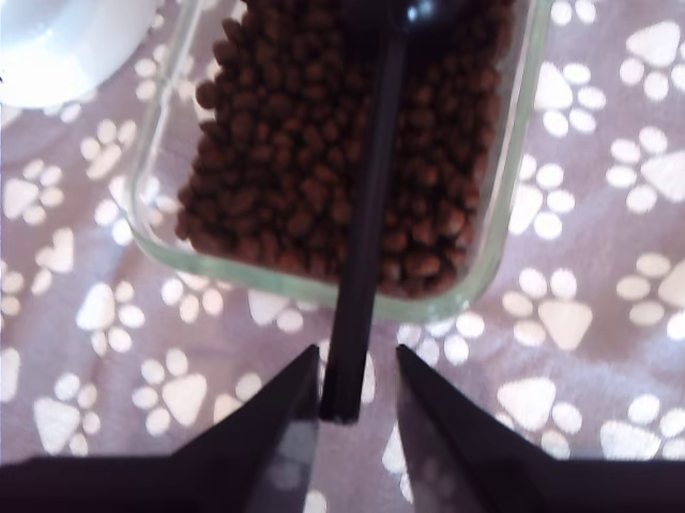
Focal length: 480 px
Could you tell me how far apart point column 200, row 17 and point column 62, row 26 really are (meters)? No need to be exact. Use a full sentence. In the real scene, point column 200, row 17 and point column 62, row 26 are separated by 0.09 m, point to point.
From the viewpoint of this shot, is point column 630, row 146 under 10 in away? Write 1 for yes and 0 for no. 1
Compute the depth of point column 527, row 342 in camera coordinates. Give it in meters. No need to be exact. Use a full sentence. The distance between the lens and point column 527, row 342 is 0.18 m.
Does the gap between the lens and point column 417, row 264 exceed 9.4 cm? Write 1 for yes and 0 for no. 1
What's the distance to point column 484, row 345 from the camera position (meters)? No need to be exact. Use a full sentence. Seen from the camera, point column 484, row 345 lies at a depth of 0.19 m.
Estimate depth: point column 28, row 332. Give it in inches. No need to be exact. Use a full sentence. The z-distance from the camera to point column 28, row 332 is 8 in.
